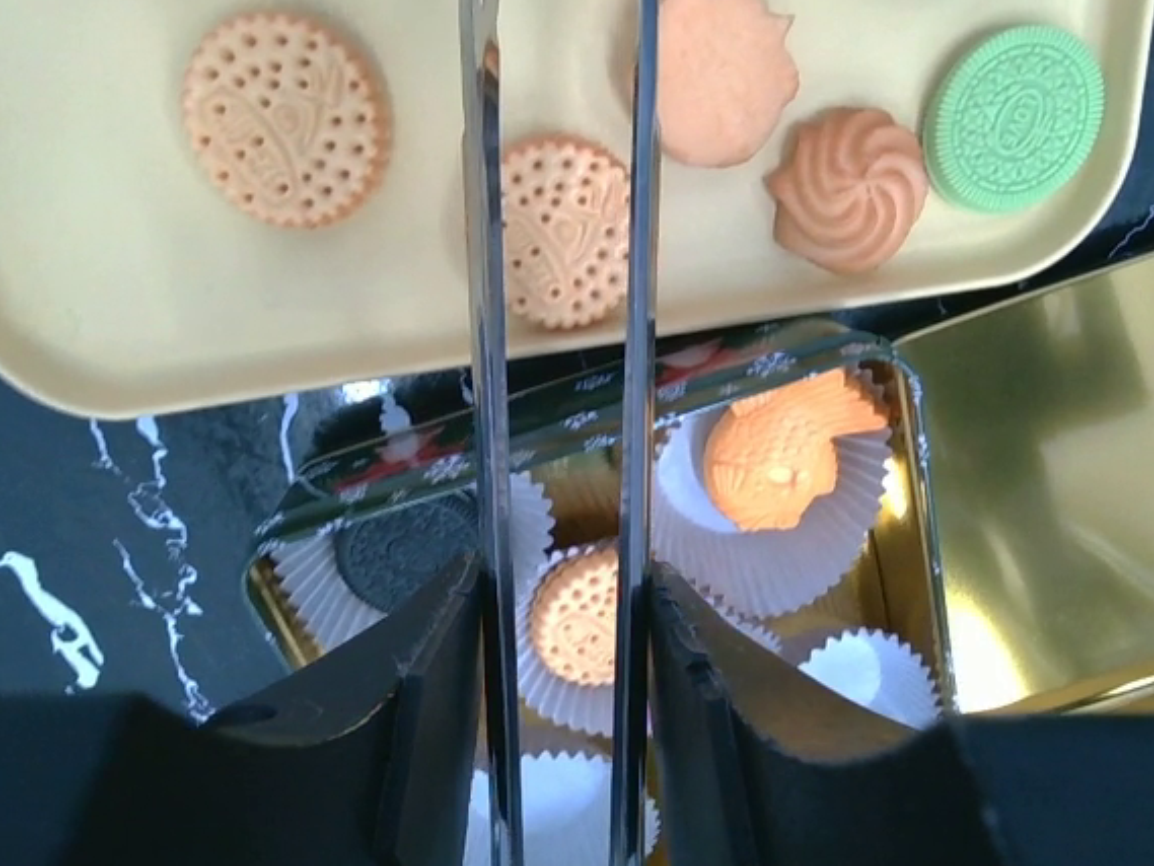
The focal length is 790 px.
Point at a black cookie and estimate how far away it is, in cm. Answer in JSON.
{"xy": [402, 552], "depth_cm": 22.9}
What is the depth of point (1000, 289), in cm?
22.9
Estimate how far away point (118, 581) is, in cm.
24.8
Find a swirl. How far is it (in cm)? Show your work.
Pixel: (848, 187)
Edge pixels: (783, 151), (914, 224)
Size in the image = √((914 − 783)² + (224 − 151)²) = 150 px
Real size ≈ 4.0 cm
Depth = focal length × real size ÷ size in the image = 790 × 4.0 ÷ 150 = 21.1 cm
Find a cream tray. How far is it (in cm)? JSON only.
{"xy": [47, 248], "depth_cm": 20.5}
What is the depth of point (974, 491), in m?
0.255
